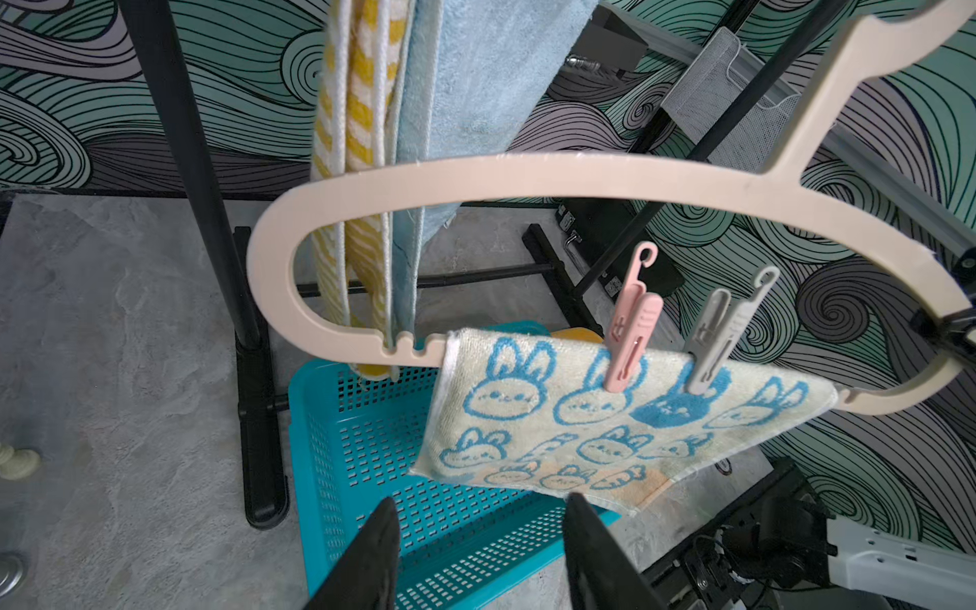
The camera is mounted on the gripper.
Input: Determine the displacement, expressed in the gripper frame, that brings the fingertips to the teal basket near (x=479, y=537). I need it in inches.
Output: left 0.1; down 13.2; forward 7.7
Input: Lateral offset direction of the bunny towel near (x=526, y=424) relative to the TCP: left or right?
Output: right
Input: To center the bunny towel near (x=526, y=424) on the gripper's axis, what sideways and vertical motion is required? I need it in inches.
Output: right 1.2; down 3.0
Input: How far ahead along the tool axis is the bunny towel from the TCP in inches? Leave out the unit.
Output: 4.2
